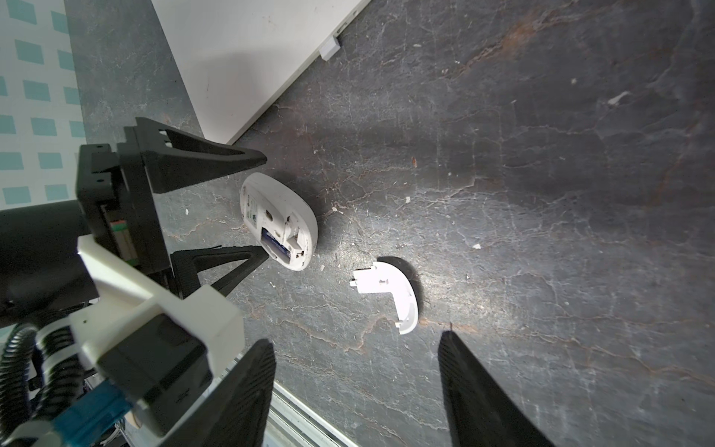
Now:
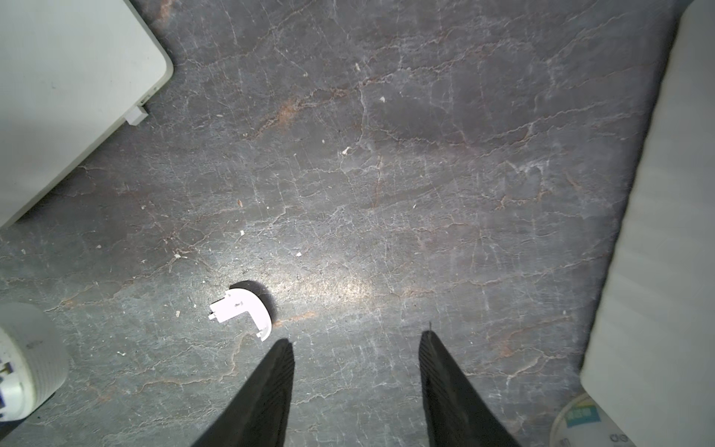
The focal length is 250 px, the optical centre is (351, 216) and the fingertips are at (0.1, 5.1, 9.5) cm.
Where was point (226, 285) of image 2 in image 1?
[375, 255]
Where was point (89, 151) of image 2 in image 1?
[283, 89]
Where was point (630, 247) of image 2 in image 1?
out of view
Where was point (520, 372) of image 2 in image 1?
out of view
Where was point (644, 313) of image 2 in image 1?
out of view
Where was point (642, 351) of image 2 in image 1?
out of view
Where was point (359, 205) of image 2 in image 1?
[614, 197]
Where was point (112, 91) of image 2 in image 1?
[313, 21]
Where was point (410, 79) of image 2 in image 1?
out of view
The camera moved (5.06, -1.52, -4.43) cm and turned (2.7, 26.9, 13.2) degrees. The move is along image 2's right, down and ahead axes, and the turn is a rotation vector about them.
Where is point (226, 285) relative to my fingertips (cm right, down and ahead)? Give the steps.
Same point in image 1: (375, 255)
Lens distortion: small
With the camera's turn undone = (375, 255) rotated by (-2.7, -26.9, -13.2) degrees = (265, 277)
Parallax in x = 265 - 226 = 39 px
Pixels from centre = 265 - 351 = -86 px
Depth = (focal length * move right - pixels from centre * move ahead) / parallax = (250 * 5.06 - (-86) * (-4.43)) / 39 = (1265 - 380.98) / 39 = 884.02 / 39 = 22.7 cm
Right of the camera ~ -11.4 cm
Down from the camera ~ 5.8 cm
Offset = (right, down, depth) - fingertips = (-11.4, 5.8, 22.7) - (0.1, 5.1, 9.5) = (-11.5, 0.7, 13.2) cm
Between the fingers? no
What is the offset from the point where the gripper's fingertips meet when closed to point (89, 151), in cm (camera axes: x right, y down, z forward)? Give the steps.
Same point in image 1: (283, 89)
Lens distortion: small, but non-square pixels can throw off triangulation
Depth ~ 20.2 cm
Right of the camera ~ -21.3 cm
Down from the camera ~ -4.9 cm
Offset = (right, down, depth) - fingertips = (-21.3, -4.9, 20.2) - (0.1, 5.1, 9.5) = (-21.4, -10.0, 10.7) cm
Between the fingers? no
